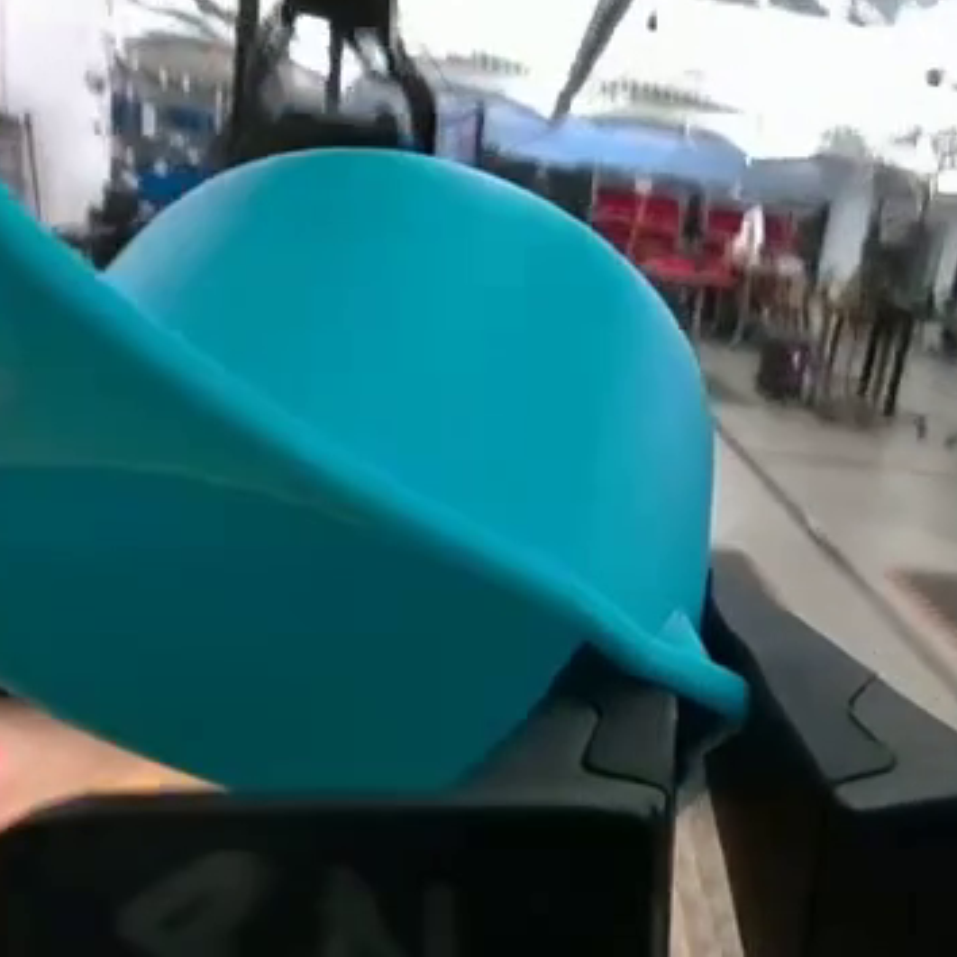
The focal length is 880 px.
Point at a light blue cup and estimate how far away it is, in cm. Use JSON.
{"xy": [371, 412], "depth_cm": 7.8}
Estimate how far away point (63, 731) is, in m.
0.565
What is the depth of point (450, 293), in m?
0.086
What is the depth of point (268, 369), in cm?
8.1
